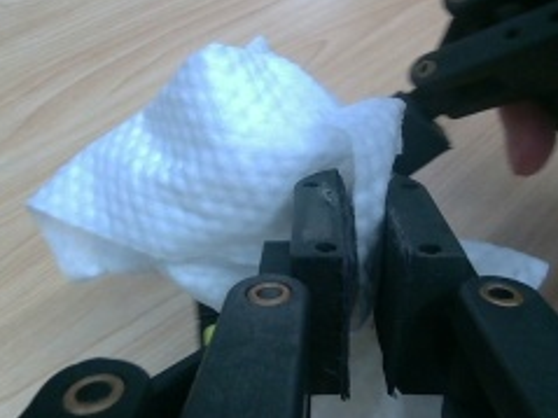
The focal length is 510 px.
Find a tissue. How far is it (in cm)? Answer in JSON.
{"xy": [169, 199], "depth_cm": 10.4}
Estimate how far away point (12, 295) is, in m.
0.188
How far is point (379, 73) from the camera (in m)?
0.257
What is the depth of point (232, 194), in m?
0.099
